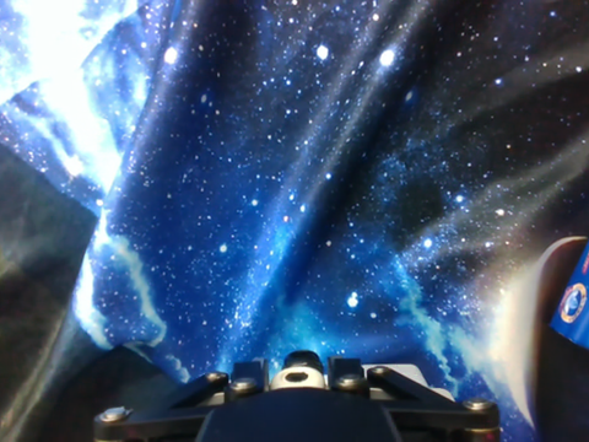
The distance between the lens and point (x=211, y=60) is 353 mm.
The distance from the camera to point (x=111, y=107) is 371 mm.
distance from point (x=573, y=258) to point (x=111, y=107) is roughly 308 mm
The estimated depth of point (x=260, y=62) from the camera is 367 mm.
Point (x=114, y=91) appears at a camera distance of 370 mm.
